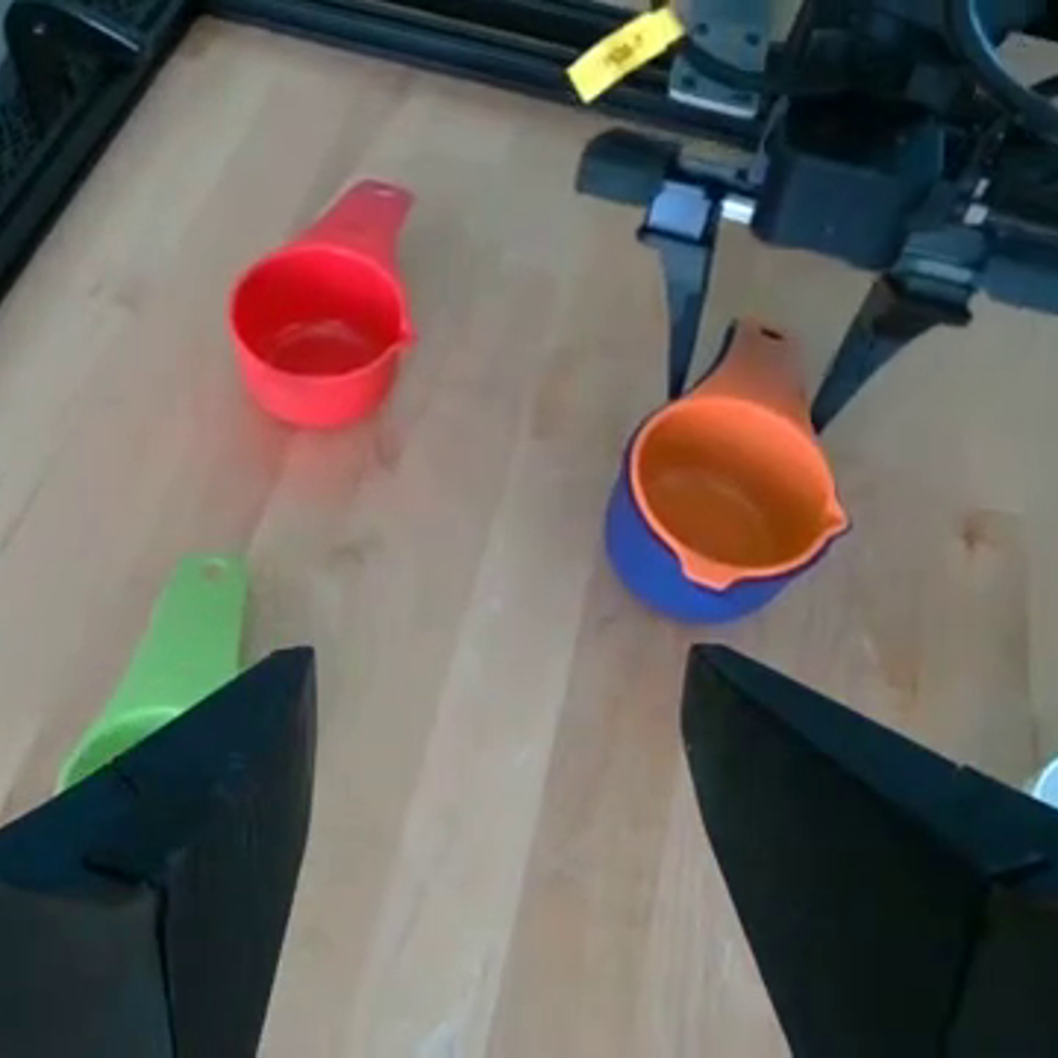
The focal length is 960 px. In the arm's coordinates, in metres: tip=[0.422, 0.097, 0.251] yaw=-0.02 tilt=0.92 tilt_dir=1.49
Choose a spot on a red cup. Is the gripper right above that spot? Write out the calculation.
Red cup: at (315, 307)
Where the gripper would land: (397, 996)
Gap right in the picture ~ -0.043 m
Gap up in the picture ~ 0.281 m
Picture right, in the arm's axes = (cos(yaw), sin(yaw)) = (cos(-0.02), sin(-0.02)) = (1.000, -0.020)
Picture up, in the arm's axes = (-sin(yaw), cos(yaw)) = (0.020, 1.000)
Move = gap right * picture right + gap up * picture up = -0.043 * (1.000, -0.020) + 0.281 * (0.020, 1.000) = (-0.037, 0.282) m
New position = tip + move = (0.422, 0.097) + (-0.037, 0.282) = (0.385, 0.379) m
Length of the move = sqrt((-0.037)**2 + 0.282**2) = 0.284 m
Lined up (within 0.02 m)? 0.284 >= 0.02, so no
